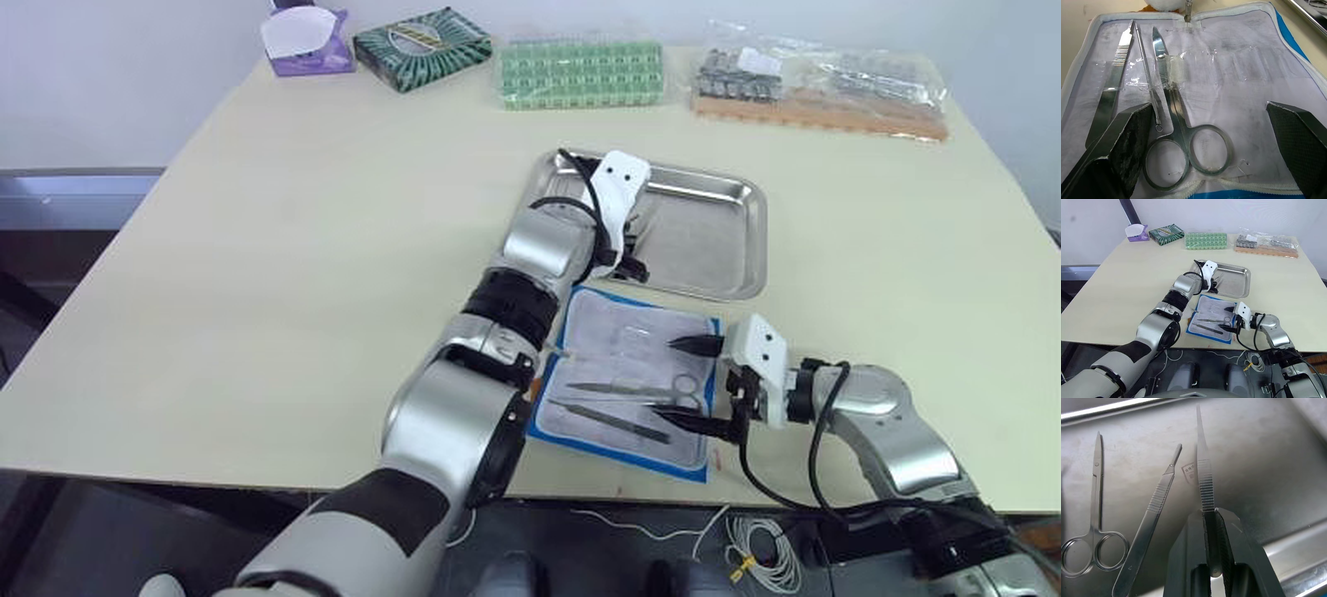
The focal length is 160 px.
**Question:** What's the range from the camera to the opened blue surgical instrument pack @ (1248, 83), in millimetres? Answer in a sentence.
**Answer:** It's roughly 113 millimeters from the lens.

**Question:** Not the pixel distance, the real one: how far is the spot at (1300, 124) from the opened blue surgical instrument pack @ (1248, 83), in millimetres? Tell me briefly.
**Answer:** Close to 50 millimeters.

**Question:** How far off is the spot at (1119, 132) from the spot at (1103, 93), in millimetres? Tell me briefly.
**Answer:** Around 48 millimeters.

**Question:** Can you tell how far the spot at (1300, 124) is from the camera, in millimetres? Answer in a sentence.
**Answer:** It's about 69 millimeters away.

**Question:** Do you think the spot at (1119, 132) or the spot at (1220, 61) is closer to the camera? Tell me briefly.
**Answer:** the spot at (1119, 132)

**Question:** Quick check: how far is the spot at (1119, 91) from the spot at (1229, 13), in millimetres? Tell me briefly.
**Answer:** roughly 125 millimeters

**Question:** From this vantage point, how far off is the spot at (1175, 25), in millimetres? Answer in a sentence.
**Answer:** It's 149 millimeters away.

